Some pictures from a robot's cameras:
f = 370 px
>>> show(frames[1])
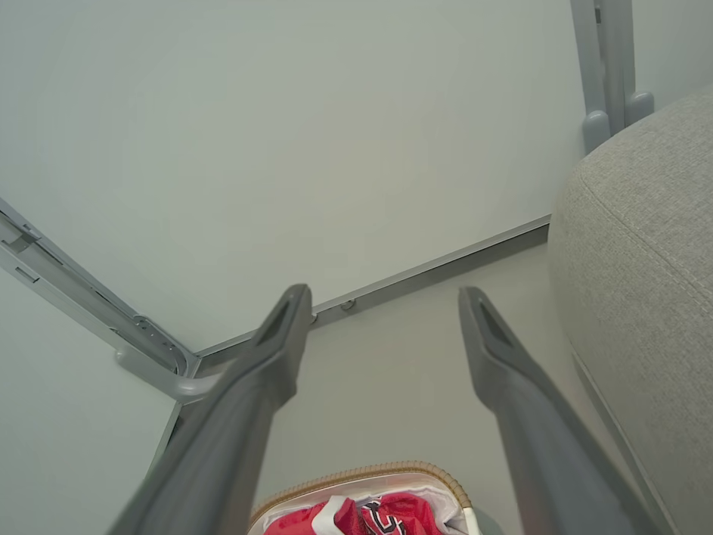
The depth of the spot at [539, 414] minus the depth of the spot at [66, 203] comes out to -59 centimetres.
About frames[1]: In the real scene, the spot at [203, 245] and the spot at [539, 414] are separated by 72 centimetres, point to point.
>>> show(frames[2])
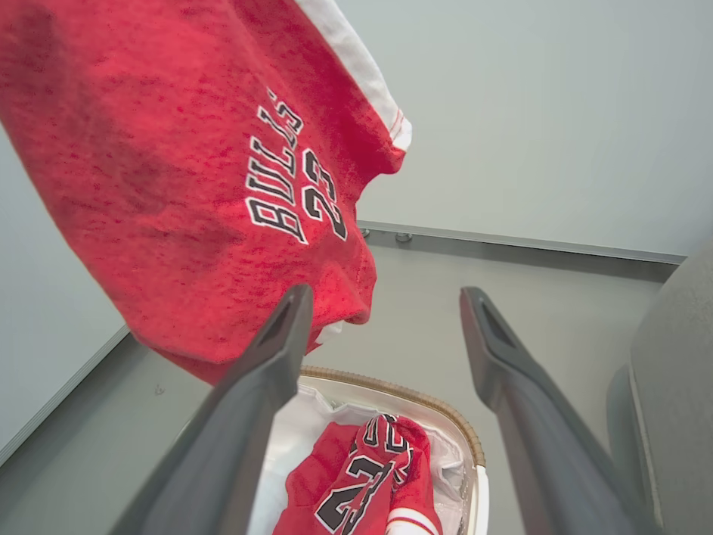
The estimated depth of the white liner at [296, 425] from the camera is 46 centimetres.
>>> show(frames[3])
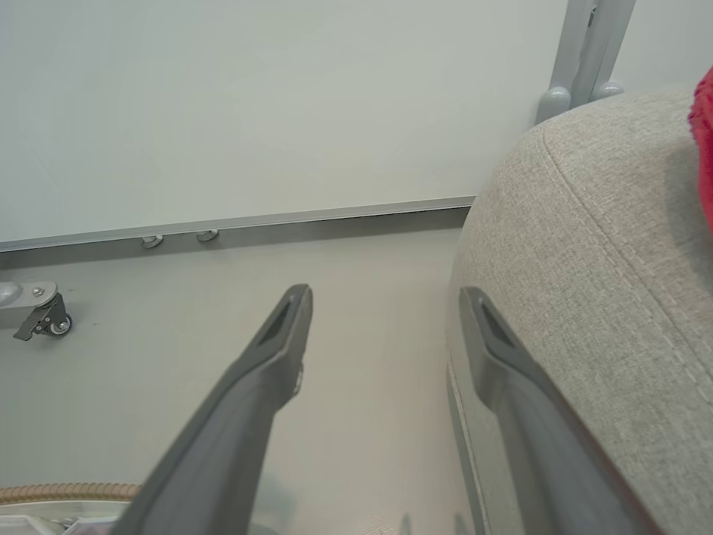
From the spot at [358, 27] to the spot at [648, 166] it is 35 centimetres.
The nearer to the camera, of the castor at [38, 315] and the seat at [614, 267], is the seat.
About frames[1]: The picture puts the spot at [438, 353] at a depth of 66 centimetres.
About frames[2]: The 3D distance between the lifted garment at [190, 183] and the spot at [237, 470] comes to 9 centimetres.
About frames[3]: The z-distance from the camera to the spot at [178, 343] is 54 centimetres.
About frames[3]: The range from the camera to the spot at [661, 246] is 14 centimetres.
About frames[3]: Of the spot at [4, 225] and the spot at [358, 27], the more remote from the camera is the spot at [4, 225].
